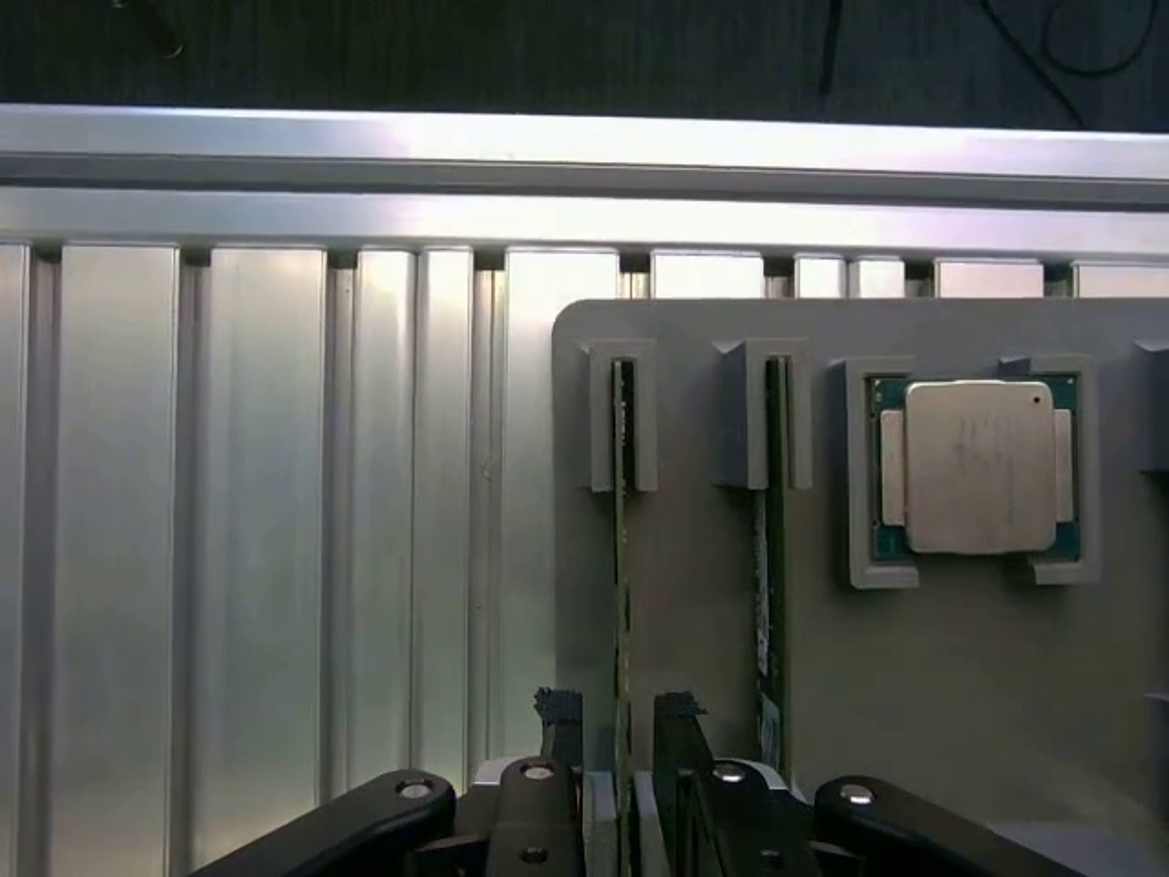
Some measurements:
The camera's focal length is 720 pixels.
**how far away is the square silver processor at (979, 437) from the camera in this shot
In centimetres, please. Return JSON.**
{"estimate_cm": 17.7}

**The square silver processor at (979, 437) — how wide is it in reality? In centimetres, please. Return JSON.**
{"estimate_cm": 3.8}

